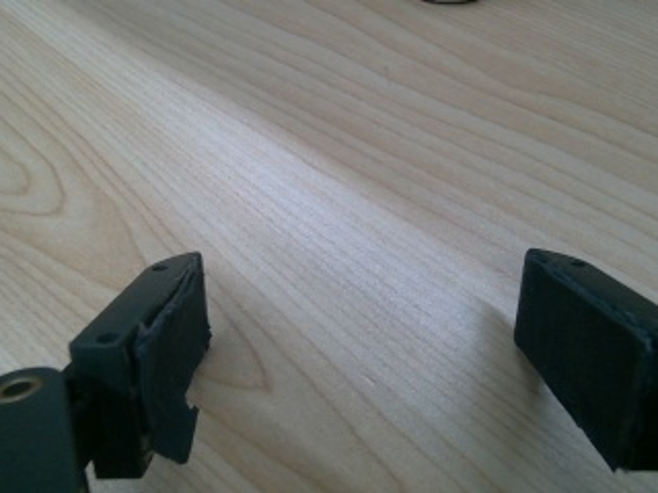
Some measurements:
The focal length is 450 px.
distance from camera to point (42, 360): 10.1 cm
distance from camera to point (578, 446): 9.3 cm
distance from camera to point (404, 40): 15.8 cm
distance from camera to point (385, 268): 11.3 cm
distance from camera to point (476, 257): 11.5 cm
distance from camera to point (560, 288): 7.5 cm
